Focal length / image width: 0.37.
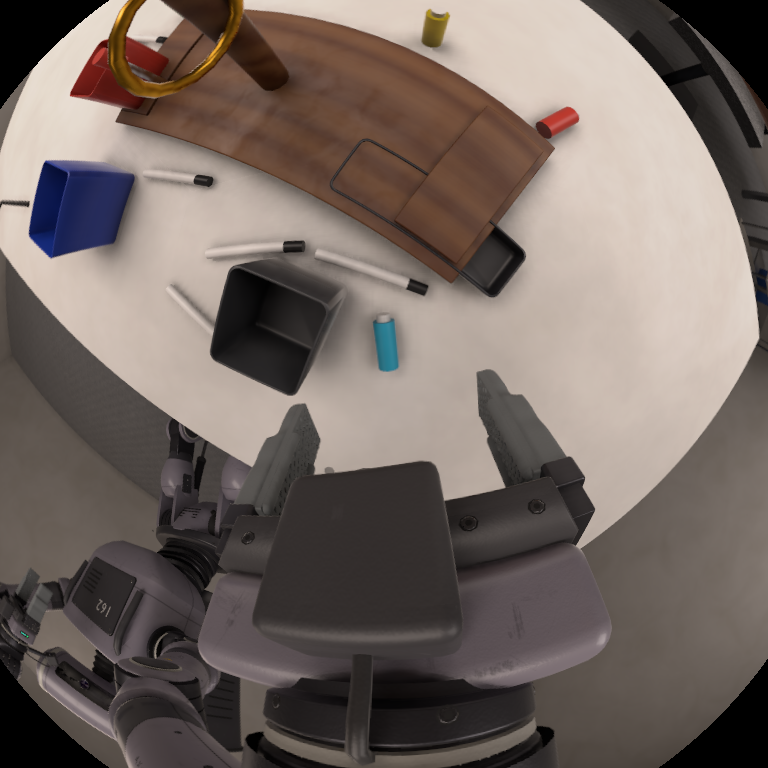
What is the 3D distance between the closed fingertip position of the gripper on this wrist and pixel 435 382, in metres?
0.23

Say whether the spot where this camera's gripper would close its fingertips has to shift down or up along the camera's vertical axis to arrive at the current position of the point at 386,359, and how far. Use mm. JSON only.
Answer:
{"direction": "up", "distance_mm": 43}

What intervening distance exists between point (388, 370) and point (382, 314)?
67 millimetres

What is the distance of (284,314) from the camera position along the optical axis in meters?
0.33

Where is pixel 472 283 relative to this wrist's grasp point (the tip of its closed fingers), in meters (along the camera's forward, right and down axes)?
(0.129, 0.091, -0.123)

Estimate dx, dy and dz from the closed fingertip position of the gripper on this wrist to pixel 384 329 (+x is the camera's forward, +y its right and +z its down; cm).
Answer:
(16.0, -0.5, -7.5)

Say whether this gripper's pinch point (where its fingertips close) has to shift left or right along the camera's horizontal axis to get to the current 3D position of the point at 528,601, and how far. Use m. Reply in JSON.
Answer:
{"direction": "right", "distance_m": 0.023}

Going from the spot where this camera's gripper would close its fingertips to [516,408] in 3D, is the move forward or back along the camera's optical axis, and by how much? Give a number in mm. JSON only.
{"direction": "back", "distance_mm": 48}

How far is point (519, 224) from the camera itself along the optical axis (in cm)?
27.5

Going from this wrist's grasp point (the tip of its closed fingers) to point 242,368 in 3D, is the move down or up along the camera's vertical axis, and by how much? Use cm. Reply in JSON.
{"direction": "up", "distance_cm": 2.9}

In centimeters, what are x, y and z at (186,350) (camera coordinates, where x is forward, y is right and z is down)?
(35.9, -30.1, -5.1)

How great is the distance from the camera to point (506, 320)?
333mm

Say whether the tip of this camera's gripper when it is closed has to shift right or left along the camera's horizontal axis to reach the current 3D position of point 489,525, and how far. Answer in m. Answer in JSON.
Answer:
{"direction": "right", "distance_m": 0.020}

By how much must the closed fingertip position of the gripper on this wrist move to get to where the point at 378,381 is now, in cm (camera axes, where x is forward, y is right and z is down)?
(22.1, -1.3, -1.7)

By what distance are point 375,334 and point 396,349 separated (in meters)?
0.03

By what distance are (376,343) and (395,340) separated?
0.074 ft

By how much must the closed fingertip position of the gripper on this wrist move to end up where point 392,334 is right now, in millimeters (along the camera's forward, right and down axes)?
(167, 4, -71)

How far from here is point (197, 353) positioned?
362 millimetres

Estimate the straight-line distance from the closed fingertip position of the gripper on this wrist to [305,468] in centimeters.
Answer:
5.8

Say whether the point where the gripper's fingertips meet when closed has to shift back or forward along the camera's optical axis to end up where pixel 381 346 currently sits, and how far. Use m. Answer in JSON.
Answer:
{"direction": "forward", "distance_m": 0.171}
